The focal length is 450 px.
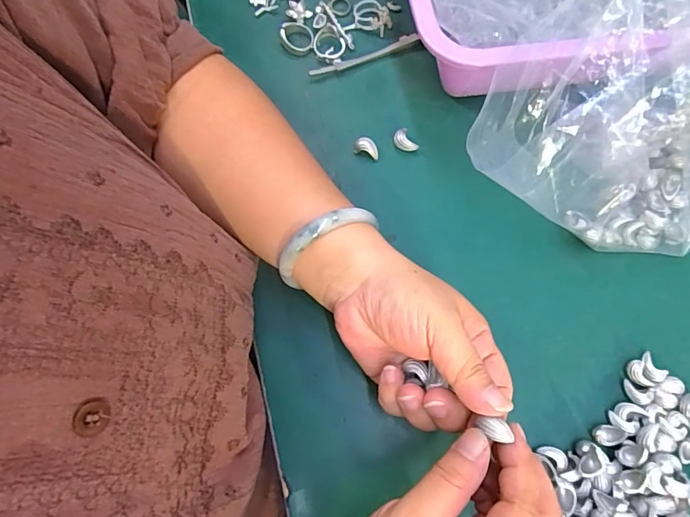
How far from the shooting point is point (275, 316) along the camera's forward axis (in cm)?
31.0

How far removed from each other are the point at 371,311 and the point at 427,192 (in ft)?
0.442

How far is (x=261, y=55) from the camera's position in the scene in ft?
1.245

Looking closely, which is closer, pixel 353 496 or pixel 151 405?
pixel 151 405

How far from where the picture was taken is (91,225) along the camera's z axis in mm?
188

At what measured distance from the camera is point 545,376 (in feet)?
0.979

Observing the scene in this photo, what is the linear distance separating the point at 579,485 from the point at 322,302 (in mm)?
196

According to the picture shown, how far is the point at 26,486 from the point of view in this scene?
16.3 cm

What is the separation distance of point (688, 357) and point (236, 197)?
1.072ft

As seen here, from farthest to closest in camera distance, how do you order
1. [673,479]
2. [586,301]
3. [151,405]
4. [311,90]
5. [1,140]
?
[311,90], [586,301], [673,479], [151,405], [1,140]

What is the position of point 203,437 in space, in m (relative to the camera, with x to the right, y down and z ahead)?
(-0.067, 0.086, 0.222)

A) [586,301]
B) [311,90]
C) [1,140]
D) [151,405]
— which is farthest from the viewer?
[311,90]

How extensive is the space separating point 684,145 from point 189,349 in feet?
1.201

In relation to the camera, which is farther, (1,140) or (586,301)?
(586,301)

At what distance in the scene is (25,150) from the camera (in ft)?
0.576

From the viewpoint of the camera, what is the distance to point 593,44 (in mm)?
266

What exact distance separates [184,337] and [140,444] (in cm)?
4.6

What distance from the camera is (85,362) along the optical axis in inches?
7.06

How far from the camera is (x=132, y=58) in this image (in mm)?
245

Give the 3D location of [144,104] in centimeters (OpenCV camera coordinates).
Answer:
(-10.8, -8.4, 25.7)

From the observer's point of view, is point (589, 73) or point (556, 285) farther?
point (556, 285)

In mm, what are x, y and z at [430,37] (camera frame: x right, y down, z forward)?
(55, -140, 283)

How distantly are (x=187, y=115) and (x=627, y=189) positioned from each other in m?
0.302
